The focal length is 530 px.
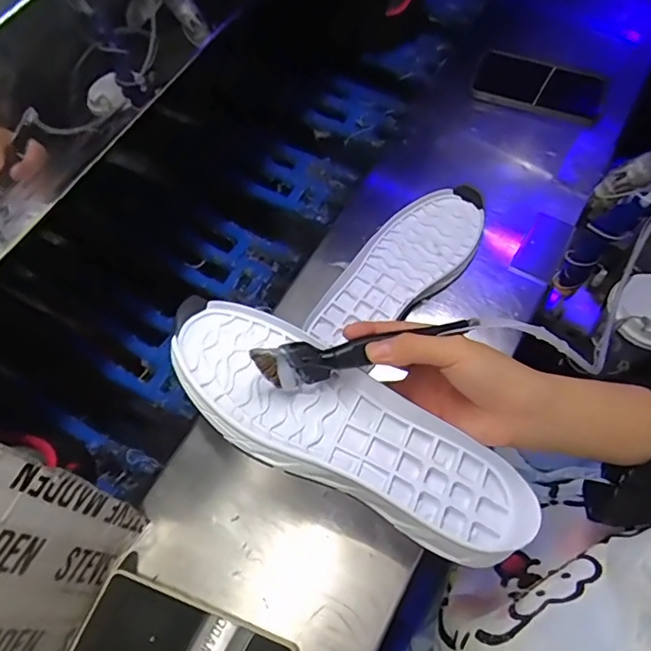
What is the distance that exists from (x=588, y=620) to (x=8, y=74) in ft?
2.553

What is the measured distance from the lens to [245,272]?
628mm

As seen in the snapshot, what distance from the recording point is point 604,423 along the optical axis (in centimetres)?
33.8

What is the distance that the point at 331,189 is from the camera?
67.9 centimetres

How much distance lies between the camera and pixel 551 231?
0.585 meters

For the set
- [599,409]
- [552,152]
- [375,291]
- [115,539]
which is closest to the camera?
[599,409]

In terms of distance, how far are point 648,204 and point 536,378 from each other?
0.608 feet

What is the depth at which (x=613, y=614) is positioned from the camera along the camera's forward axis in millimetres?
303

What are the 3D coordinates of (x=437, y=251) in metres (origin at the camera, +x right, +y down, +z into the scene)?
(0.123, -0.080, 0.581)

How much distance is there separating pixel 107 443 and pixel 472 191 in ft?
1.536

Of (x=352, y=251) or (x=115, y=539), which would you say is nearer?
(x=115, y=539)

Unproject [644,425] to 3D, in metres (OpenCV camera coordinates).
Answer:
(0.215, 0.067, 0.346)

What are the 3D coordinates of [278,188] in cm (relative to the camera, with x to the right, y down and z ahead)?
(-5.9, -17.3, 69.2)

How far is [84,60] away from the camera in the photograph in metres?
0.665

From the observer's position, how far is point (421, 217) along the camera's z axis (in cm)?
60.2

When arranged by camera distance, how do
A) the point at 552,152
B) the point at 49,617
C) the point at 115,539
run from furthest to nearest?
the point at 552,152 → the point at 115,539 → the point at 49,617

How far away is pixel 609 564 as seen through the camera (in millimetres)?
348

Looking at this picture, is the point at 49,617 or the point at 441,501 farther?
the point at 49,617

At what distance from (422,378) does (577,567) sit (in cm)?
17.3

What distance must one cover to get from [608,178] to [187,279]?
1.592 ft

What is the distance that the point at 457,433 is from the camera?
35.9cm

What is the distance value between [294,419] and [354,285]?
0.782 feet

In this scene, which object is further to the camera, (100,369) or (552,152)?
(552,152)
